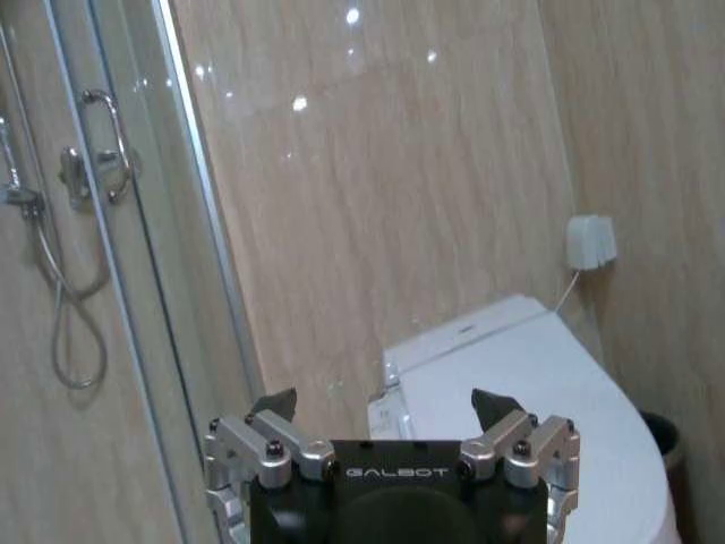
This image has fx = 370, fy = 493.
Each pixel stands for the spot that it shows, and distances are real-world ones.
- est. distance the spot at pixel (172, 279) to the spot at pixel (450, 316): 82 cm
- the spot at pixel (450, 316) distance to camera: 112 cm
- viewer distance to the spot at pixel (66, 228): 105 cm
- the spot at pixel (306, 195) range from camera: 109 cm
